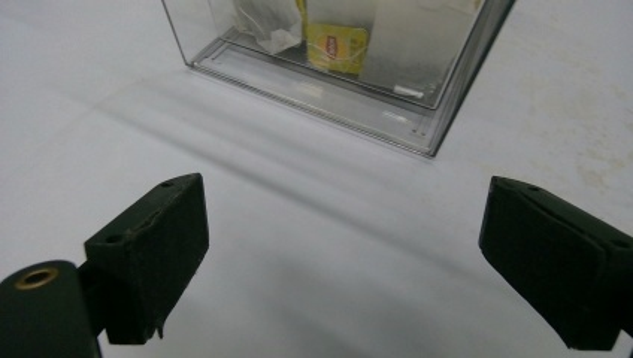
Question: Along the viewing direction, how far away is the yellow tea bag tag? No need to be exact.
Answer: approximately 17 cm

